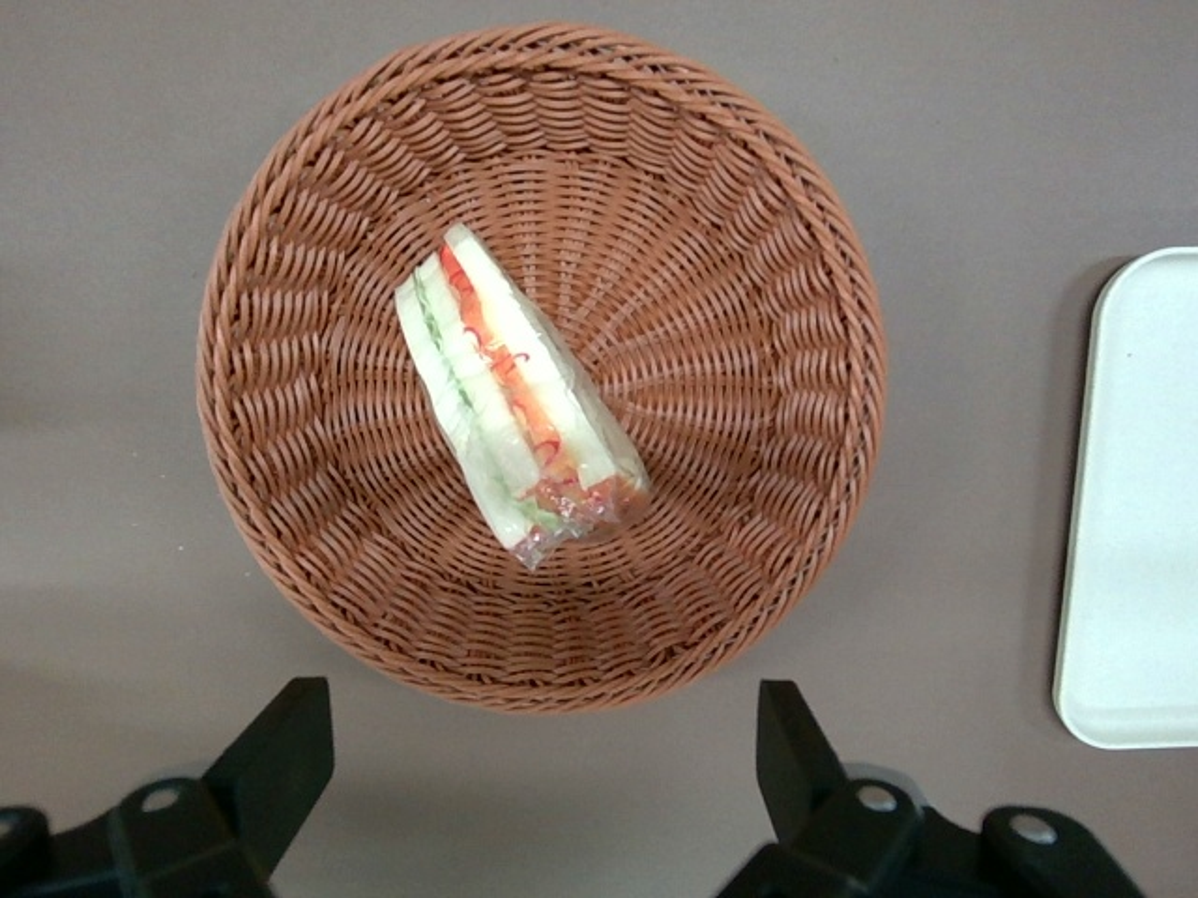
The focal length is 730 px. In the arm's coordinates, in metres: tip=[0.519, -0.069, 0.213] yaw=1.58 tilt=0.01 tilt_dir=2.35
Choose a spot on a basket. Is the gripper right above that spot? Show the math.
Basket: pixel (676, 232)
Spot straight below the gripper: (574, 495)
Offset right in the picture ≈ 0.050 m
Offset up in the picture ≈ 0.127 m
Picture right, in the arm's axes = (cos(yaw), sin(yaw)) = (cos(1.58), sin(1.58)) = (-0.009, 1.000)
Picture up, in the arm's axes = (-sin(yaw), cos(yaw)) = (-1.000, -0.009)
Move = offset right × picture right + offset up × picture up = 0.050 × (-0.009, 1.000) + 0.127 × (-1.000, -0.009) = (-0.127, 0.049) m
Target = tip + move = (0.519, -0.069) + (-0.127, 0.049) = (0.392, -0.020) m
Distance to move = √((-0.127)² + 0.049²) = 0.136 m
Lined up (within 0.02 m)? 0.136 ≥ 0.02, so no
